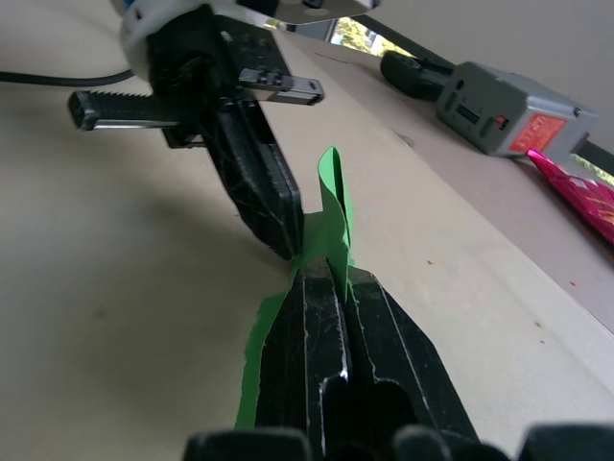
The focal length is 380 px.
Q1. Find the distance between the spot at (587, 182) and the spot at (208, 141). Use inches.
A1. 17.7 inches.

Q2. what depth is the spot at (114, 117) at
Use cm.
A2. 13.6 centimeters.

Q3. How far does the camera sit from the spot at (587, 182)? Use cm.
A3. 42.7 centimeters.

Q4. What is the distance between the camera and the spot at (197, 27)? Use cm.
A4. 14.5 centimeters.

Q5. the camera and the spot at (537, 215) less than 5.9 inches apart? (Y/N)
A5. N.

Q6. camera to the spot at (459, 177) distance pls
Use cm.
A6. 35.5 centimeters.

